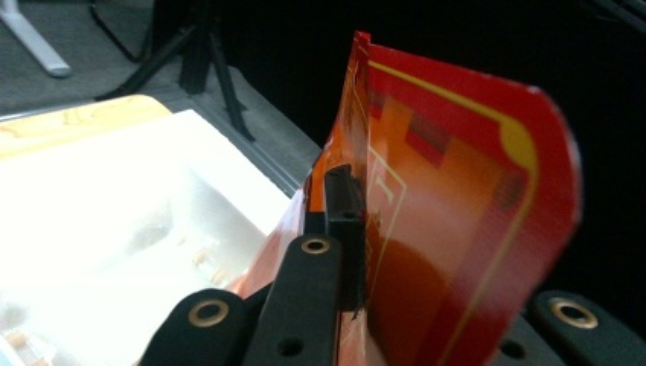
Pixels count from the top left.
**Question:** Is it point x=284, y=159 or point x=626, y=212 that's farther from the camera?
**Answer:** point x=284, y=159

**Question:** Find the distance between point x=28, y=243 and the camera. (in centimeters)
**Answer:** 20.7 centimeters

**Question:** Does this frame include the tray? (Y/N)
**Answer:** Y

